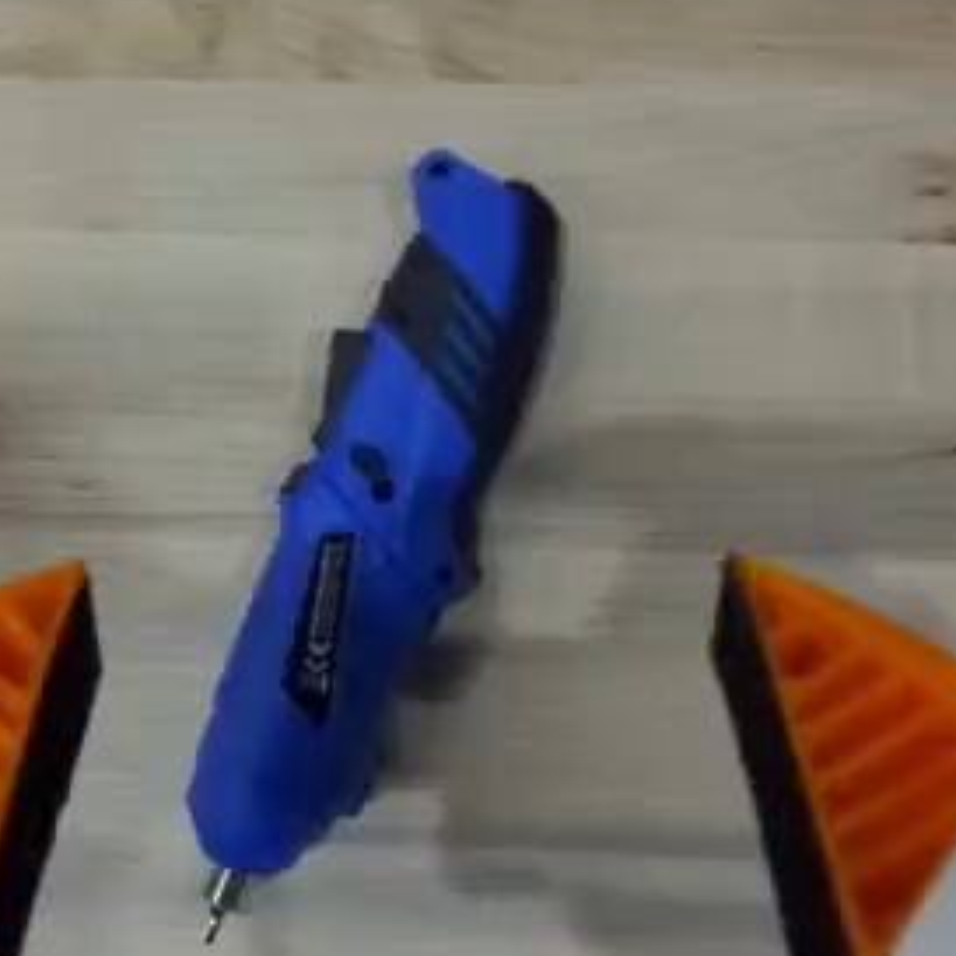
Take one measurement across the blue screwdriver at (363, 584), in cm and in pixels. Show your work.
Actual size ≈ 19.5 cm
Opposite edges: (268, 875), (496, 179)
Apparent size = √((496 − 268)² + (875 − 179)²) = 732 px
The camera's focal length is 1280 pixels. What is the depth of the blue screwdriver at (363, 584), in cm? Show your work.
Depth = focal length × actual size ÷ apparent size = 1280 × 19.5 ÷ 732 = 34.1 cm
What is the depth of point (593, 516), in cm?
37.2
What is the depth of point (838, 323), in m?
0.368
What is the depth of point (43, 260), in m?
0.386
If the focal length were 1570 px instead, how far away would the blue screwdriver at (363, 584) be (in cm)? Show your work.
Depth = focal length × actual size ÷ apparent size = 1570 × 19.5 ÷ 732 = 41.8 cm
